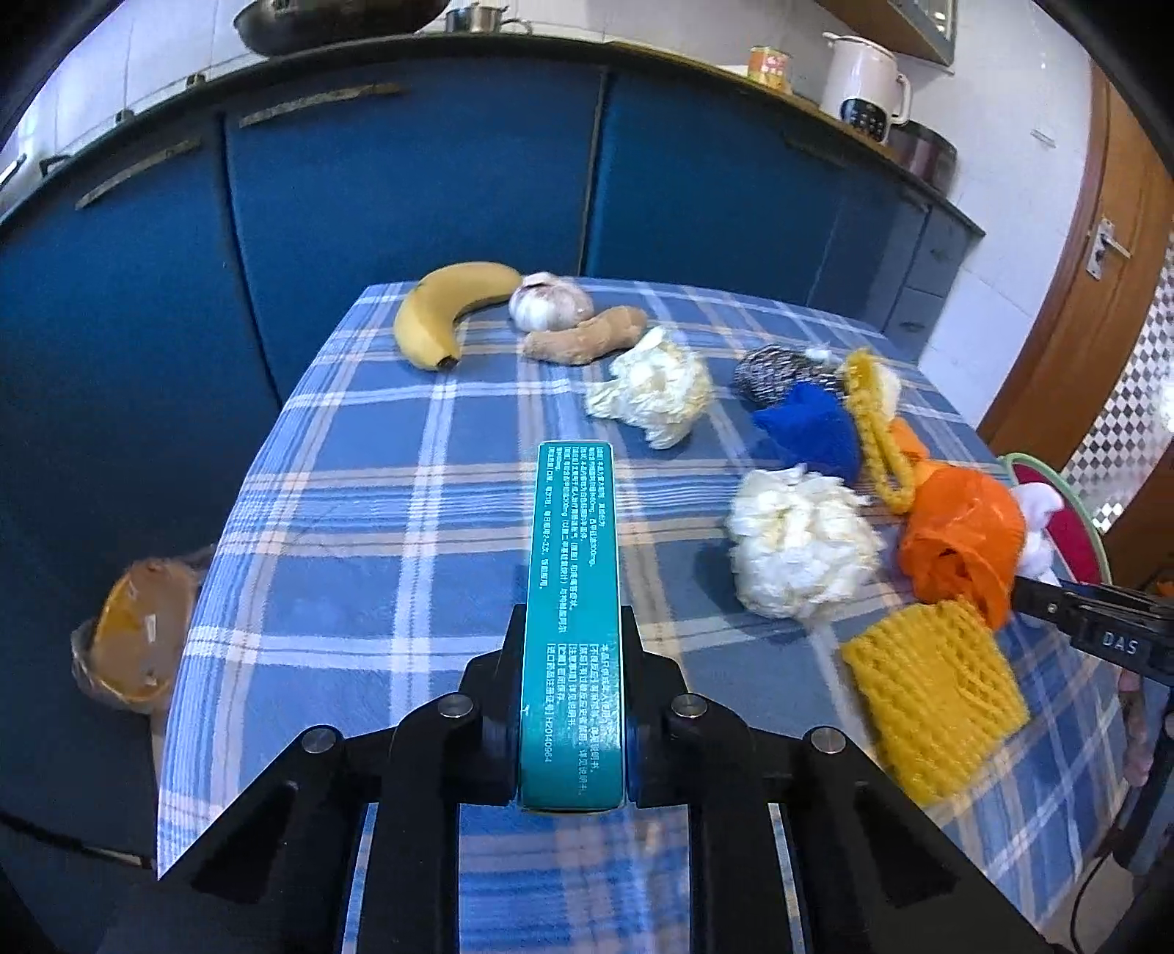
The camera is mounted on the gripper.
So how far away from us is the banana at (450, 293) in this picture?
11 inches.

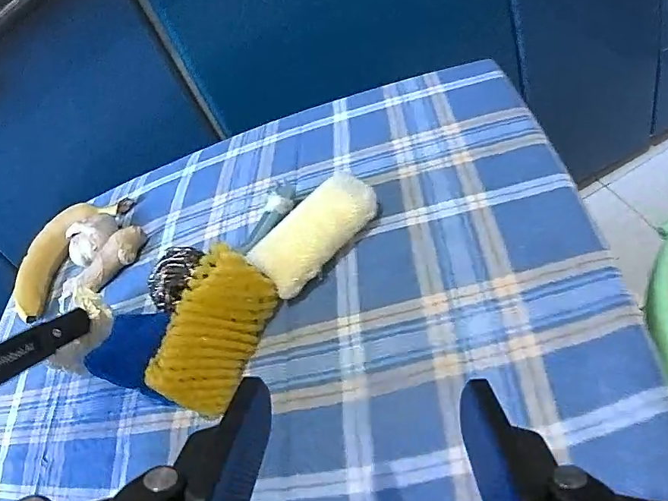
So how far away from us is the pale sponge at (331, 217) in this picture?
11 inches.

